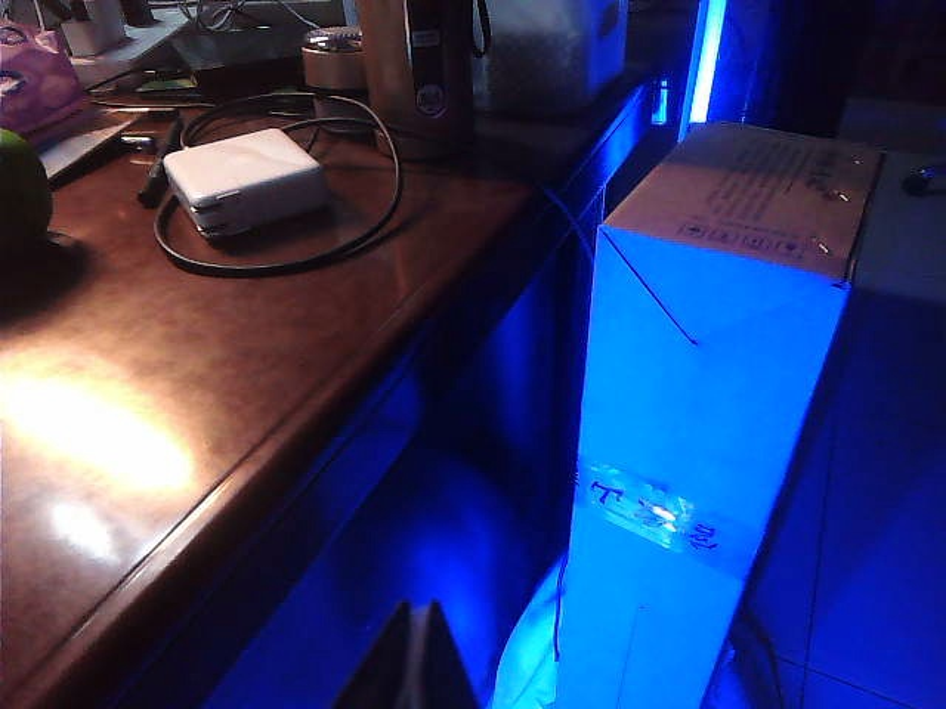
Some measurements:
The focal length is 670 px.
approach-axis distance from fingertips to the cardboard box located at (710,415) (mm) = 225
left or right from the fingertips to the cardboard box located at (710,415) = right
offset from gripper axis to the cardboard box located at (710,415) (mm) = right 125 and down 132
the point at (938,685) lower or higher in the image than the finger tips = lower
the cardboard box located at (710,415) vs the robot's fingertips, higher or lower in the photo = higher
